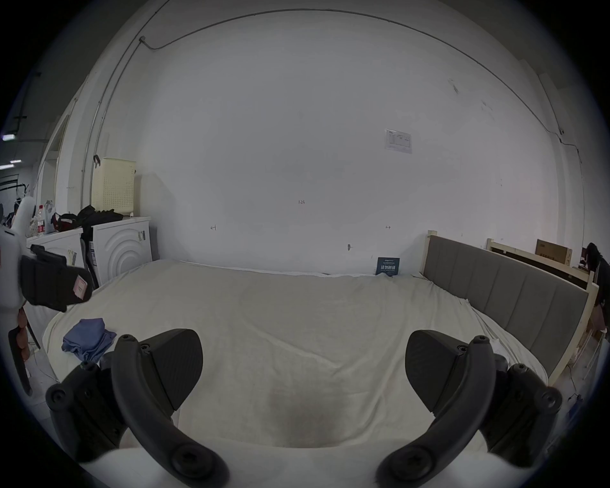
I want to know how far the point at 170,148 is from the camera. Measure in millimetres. 1133 mm
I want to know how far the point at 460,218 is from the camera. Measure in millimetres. 1136 mm
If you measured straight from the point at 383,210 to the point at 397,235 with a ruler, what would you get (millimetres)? 212 mm
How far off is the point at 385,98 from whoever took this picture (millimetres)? 992 mm
